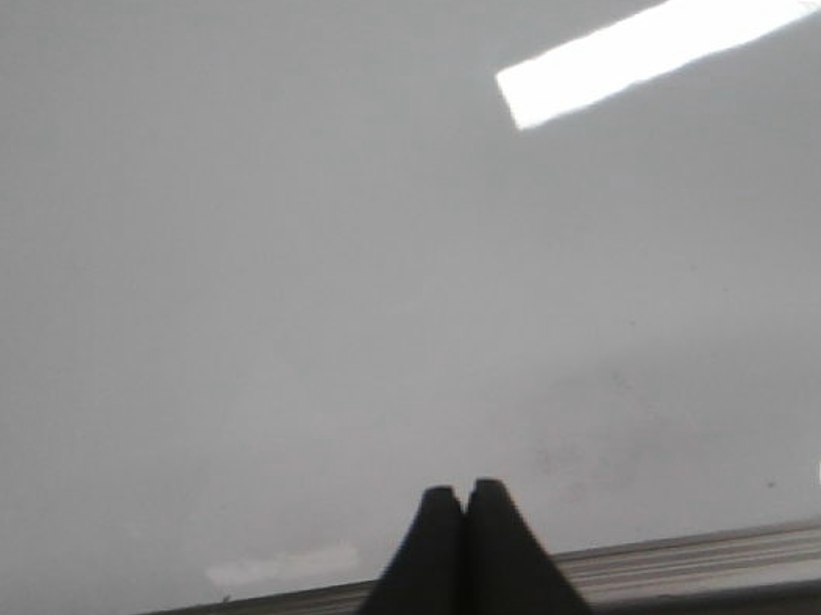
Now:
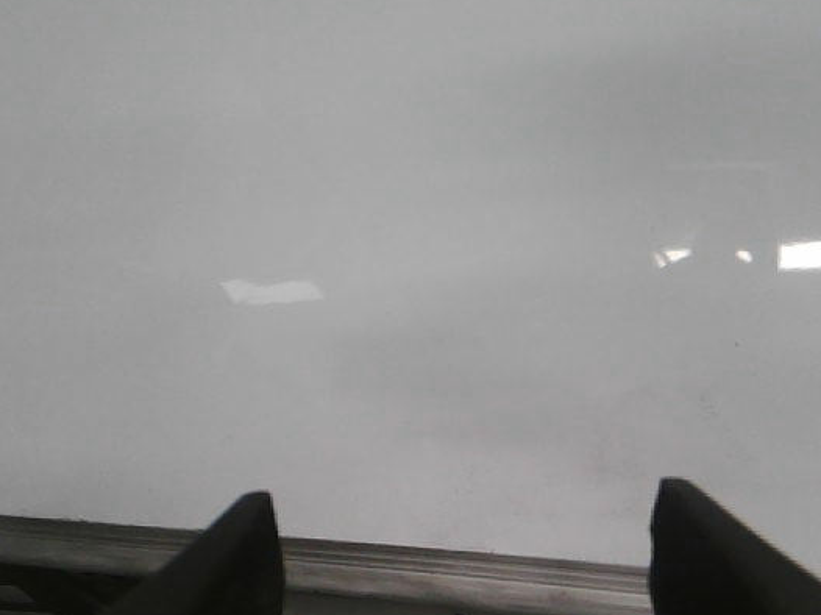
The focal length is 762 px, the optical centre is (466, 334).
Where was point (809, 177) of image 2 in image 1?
[659, 183]
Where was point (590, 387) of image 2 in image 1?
[525, 388]
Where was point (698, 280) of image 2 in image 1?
[594, 279]
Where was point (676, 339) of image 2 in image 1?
[586, 330]
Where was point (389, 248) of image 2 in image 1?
[352, 308]
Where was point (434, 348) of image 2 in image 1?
[395, 383]
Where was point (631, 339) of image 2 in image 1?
[551, 339]
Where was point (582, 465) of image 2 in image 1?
[528, 460]
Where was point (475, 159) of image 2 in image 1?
[413, 225]
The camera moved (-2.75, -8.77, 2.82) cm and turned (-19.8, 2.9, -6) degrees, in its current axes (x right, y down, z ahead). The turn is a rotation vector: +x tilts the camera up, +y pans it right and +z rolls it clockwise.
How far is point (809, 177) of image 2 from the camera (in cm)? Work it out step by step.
Same point in image 1: (659, 183)
Lens distortion: small
With the camera's turn undone = (659, 183) rotated by (19.8, -2.9, 6) degrees = (673, -96)
Parallax in y = -96 - 177 = -273 px
Pixels from centre = -96 - 334 = -430 px
Depth = (focal length * move down - pixels from centre * move ahead) / parallax = (762 * (-8.77) - (-430) * 2.82) / (-273) = (-6682.74 - (-1212.6)) / (-273) = -5470.14 / (-273) = 20.0 cm
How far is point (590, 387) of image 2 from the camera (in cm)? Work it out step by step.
Same point in image 1: (525, 388)
Lens distortion: small
With the camera's turn undone = (525, 388) rotated by (19.8, -2.9, 6) degrees = (495, 124)
Parallax in y = 124 - 387 = -263 px
Pixels from centre = 124 - 334 = -210 px
Depth = (focal length * move down - pixels from centre * move ahead) / parallax = (762 * (-8.77) - (-210) * 2.82) / (-263) = (-6682.74 - (-592.2)) / (-263) = -6090.54 / (-263) = 23.2 cm
